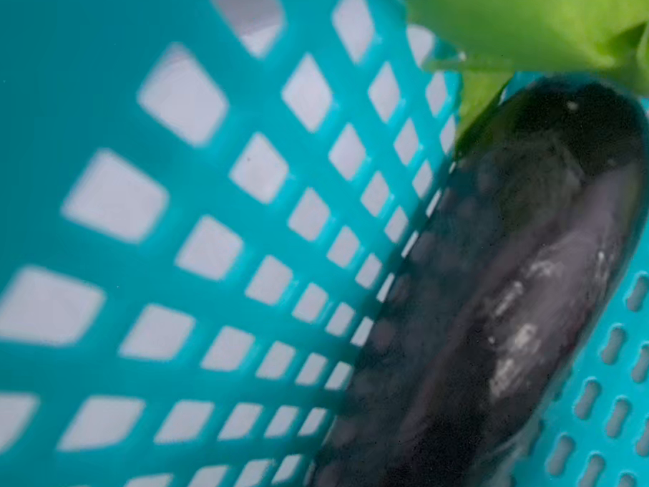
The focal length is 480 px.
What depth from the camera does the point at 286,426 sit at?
0.306ft

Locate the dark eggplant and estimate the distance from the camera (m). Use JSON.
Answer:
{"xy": [489, 325], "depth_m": 0.085}

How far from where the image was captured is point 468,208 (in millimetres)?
93

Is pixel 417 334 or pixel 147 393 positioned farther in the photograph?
pixel 417 334

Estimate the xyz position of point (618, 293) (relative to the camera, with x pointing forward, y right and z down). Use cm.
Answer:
(11.4, 7.8, 1.2)

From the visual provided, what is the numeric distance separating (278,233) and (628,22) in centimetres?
5.2

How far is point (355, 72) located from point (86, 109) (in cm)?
3.2

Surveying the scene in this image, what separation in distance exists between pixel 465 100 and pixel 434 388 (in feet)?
0.168

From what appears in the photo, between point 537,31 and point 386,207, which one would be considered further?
point 386,207

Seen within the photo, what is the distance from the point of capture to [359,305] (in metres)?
0.095

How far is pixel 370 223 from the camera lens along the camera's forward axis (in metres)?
0.084

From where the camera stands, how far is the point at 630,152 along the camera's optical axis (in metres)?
0.085

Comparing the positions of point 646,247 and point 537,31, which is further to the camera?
point 646,247

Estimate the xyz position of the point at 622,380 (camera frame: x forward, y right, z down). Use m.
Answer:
(0.109, 0.077, 0.033)

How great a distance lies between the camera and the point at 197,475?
7.8 centimetres

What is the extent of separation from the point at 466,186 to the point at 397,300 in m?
0.026

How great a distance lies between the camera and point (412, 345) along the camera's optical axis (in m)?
0.091

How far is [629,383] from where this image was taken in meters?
0.108
